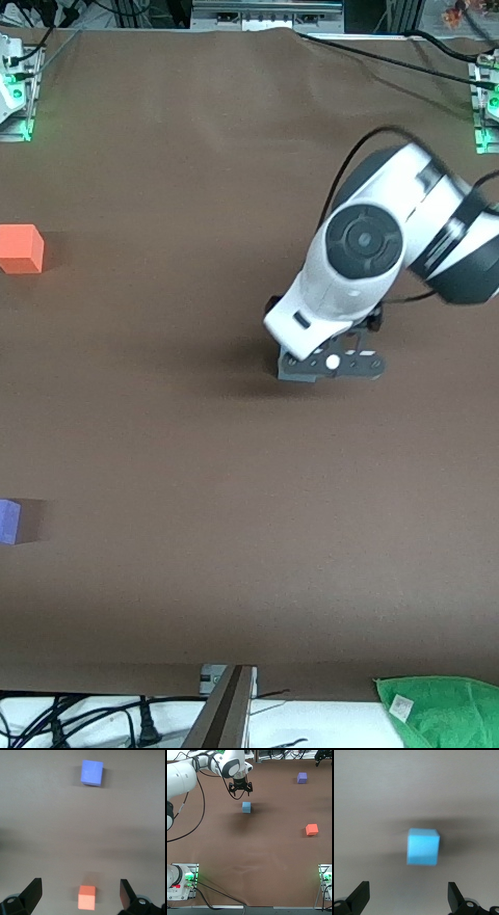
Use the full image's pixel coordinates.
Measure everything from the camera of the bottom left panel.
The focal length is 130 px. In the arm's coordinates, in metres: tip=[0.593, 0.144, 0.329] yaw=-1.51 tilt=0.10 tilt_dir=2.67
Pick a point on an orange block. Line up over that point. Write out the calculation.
Orange block: at (86, 902)
Going straight down, the gripper lands at: (91, 831)
Gap right in the picture ≈ -0.020 m
Gap up in the picture ≈ -0.263 m
Picture right, in the arm's axes = (cos(yaw), sin(yaw)) = (cos(-1.51), sin(-1.51)) = (0.061, -0.998)
Picture up, in the arm's axes = (-sin(yaw), cos(yaw)) = (0.998, 0.061)
Move = gap right × picture right + gap up × picture up = -0.020 × (0.061, -0.998) + (-0.263) × (0.998, 0.061) = (-0.264, 0.004) m
Target = tip + move = (0.593, 0.144) + (-0.264, 0.004) = (0.329, 0.148) m
Length of the move = √((-0.264)² + 0.004²) = 0.264 m
Lined up before moving (within 0.02 m)? 0.264 ≥ 0.02, so no
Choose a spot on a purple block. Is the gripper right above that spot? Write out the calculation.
Purple block: at (92, 772)
Going straight down, the gripper lands at: (91, 831)
Gap right in the picture ≈ 0.007 m
Gap up in the picture ≈ 0.186 m
Picture right, in the arm's axes = (cos(yaw), sin(yaw)) = (cos(-1.51), sin(-1.51)) = (0.061, -0.998)
Picture up, in the arm's axes = (-sin(yaw), cos(yaw)) = (0.998, 0.061)
Move = gap right × picture right + gap up × picture up = 0.007 × (0.061, -0.998) + 0.186 × (0.998, 0.061) = (0.186, 0.004) m
Target = tip + move = (0.593, 0.144) + (0.186, 0.004) = (0.779, 0.148) m
Length of the move = √(0.186² + 0.004²) = 0.186 m
Lined up (within 0.02 m)? 0.186 ≥ 0.02, so no
